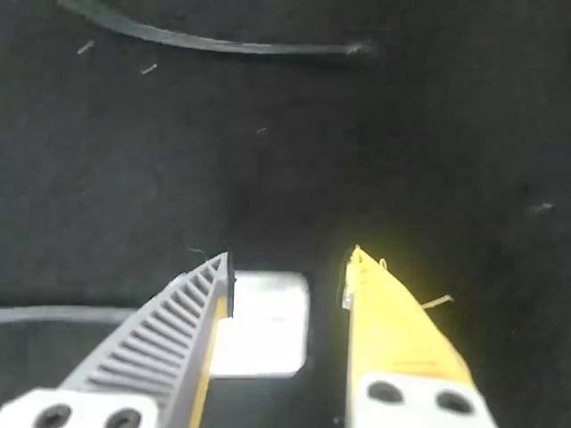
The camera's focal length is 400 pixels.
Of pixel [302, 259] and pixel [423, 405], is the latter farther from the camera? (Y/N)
N
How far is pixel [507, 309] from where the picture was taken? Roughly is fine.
172 mm
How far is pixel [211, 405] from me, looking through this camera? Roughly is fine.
162 mm
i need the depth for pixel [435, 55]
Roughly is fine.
170 mm
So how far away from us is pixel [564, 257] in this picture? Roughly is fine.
174 mm
